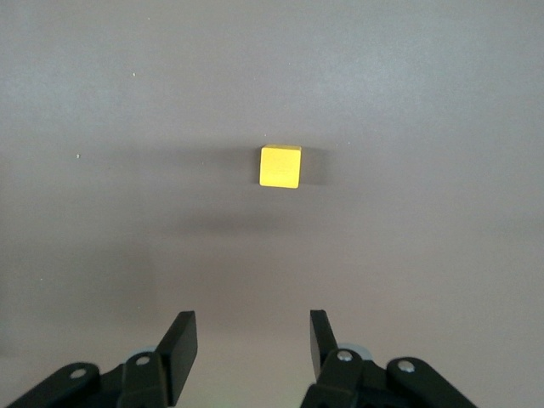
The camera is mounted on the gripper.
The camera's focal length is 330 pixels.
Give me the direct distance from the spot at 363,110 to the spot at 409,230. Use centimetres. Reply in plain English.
It's about 18.2 cm.
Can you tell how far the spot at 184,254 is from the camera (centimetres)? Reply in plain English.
It's about 51.9 cm away.
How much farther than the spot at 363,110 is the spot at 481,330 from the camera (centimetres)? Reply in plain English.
It's 6.8 cm farther away.
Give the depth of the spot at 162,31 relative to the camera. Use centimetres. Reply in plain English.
Maybe 43.0 cm.
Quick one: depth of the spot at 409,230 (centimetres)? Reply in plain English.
It's 46.7 cm away.
